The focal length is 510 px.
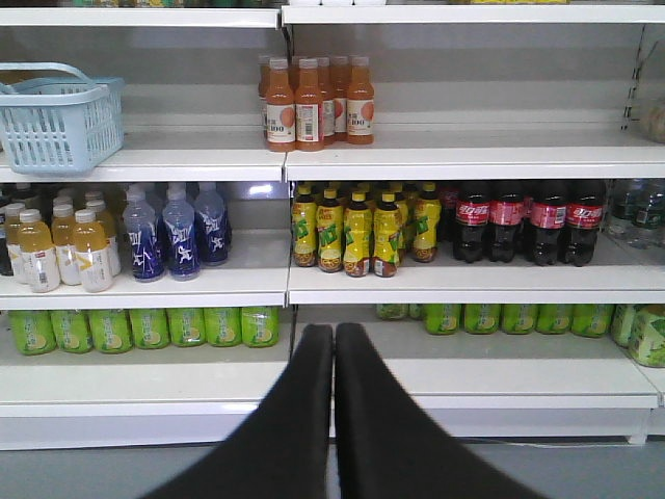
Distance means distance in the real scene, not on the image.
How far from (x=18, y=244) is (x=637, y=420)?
1519 mm

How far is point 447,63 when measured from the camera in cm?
132.0

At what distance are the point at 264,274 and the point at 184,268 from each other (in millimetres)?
188

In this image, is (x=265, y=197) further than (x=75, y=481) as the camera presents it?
Yes

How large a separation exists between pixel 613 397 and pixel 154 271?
3.703 feet

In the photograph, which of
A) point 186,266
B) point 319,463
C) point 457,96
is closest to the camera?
point 319,463

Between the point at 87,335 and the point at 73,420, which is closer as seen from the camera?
the point at 73,420

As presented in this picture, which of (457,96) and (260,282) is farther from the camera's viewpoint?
(457,96)

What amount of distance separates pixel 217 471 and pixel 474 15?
1016 mm

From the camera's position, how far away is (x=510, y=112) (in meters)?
1.364

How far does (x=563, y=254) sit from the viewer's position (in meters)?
1.294

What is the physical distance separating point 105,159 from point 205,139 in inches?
10.11

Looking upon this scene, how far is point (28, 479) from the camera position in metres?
1.199

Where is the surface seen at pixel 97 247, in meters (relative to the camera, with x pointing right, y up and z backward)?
(-0.512, -0.032, -1.139)

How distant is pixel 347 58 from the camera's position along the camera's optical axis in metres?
1.226

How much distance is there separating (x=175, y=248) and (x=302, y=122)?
0.417m

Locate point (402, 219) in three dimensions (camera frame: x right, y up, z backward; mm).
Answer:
(174, 33, -1238)

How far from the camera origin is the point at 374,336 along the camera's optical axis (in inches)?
56.79

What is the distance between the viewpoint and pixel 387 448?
0.069m

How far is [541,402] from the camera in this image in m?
1.231

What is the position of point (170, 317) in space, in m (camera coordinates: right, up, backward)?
(-0.421, -0.222, -1.367)

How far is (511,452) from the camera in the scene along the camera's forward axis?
1.286m

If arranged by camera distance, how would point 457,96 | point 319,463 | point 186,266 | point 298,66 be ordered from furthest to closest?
point 457,96
point 186,266
point 298,66
point 319,463
